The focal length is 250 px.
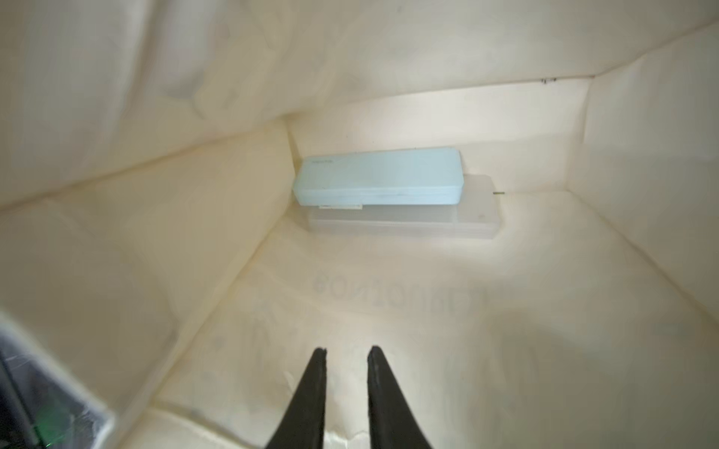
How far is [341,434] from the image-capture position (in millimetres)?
250

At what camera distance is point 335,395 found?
0.883 ft

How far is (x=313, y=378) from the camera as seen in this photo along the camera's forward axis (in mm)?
78

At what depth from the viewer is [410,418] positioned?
0.219 ft

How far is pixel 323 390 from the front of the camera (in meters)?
0.075
